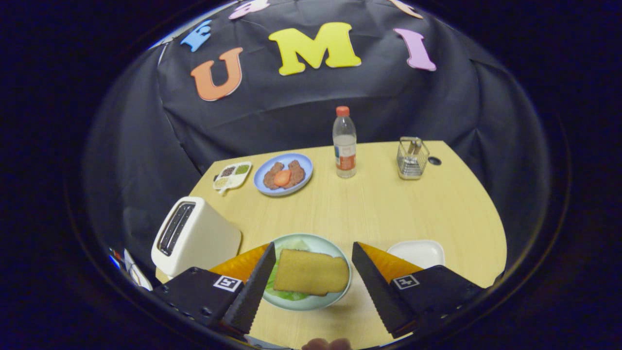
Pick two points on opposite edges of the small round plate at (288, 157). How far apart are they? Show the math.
True size ≈ 21.0 cm
Opposite edges: (255, 186), (311, 163)
Size in the image = √((311 - 255)² + (186 - 163)²) = 61 px
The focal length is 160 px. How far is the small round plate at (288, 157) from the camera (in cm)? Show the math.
Depth = focal length · true size / size in the image = 160 · 21.0 / 61 = 55.1 cm
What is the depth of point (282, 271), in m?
0.248
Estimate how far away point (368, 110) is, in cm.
61.4
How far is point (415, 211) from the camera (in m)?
0.329
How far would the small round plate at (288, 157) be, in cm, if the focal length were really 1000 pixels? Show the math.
Depth = focal length · true size / size in the image = 1000 · 21.0 / 61 = 344.3 cm
